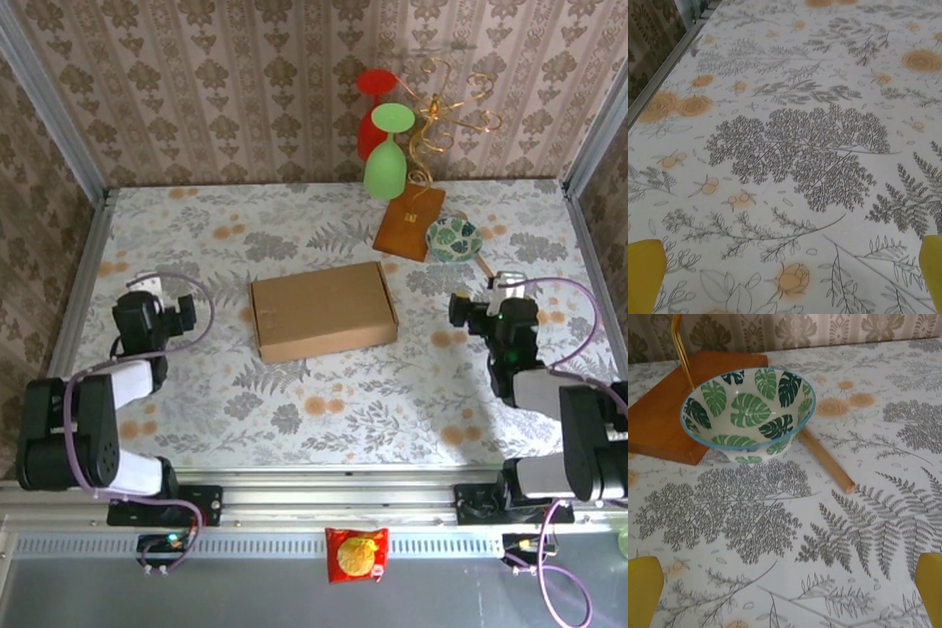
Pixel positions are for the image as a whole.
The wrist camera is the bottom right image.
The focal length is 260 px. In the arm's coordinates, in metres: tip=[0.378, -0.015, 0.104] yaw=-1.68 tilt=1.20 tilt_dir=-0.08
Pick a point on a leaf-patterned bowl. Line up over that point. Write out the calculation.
Leaf-patterned bowl: pixel (748, 412)
Where the gripper would land: (798, 626)
Error right in the image ≈ -0.045 m
Error up in the image ≈ 0.198 m
Image right, in the arm's axes = (cos(yaw), sin(yaw)) = (cos(-1.68), sin(-1.68)) = (-0.109, -0.994)
Image up, in the arm's axes = (-sin(yaw), cos(yaw)) = (0.994, -0.109)
Move = error right × image right + error up × image up = -0.045 × (-0.109, -0.994) + 0.198 × (0.994, -0.109) = (0.202, 0.023) m
Goal = tip + move = (0.378, -0.015) + (0.202, 0.023) = (0.580, 0.008) m
Length of the move = √(0.202² + 0.023²) = 0.203 m
Lined up already (within 0.02 m)? 0.203 ≥ 0.02, so no
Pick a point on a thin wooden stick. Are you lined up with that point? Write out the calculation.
Thin wooden stick: pixel (827, 461)
Where the gripper would land: (798, 626)
Error right in the image ≈ 0.032 m
Error up in the image ≈ 0.129 m
Image right, in the arm's axes = (cos(yaw), sin(yaw)) = (cos(-1.68), sin(-1.68)) = (-0.109, -0.994)
Image up, in the arm's axes = (-sin(yaw), cos(yaw)) = (0.994, -0.109)
Move = error right × image right + error up × image up = 0.032 × (-0.109, -0.994) + 0.129 × (0.994, -0.109) = (0.125, -0.046) m
Goal = tip + move = (0.378, -0.015) + (0.125, -0.046) = (0.503, -0.061) m
Length of the move = √(0.125² + (-0.046)²) = 0.133 m
Lined up (within 0.02 m)? 0.133 ≥ 0.02, so no
